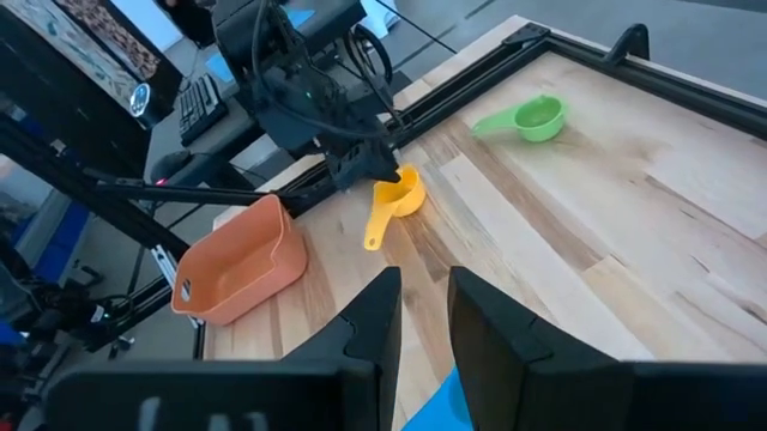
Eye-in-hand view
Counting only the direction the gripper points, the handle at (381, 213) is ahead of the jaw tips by 0.42 meters.
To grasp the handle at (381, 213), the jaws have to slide left.
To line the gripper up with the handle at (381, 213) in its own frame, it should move 0.02 meters to the left and 0.13 meters down.
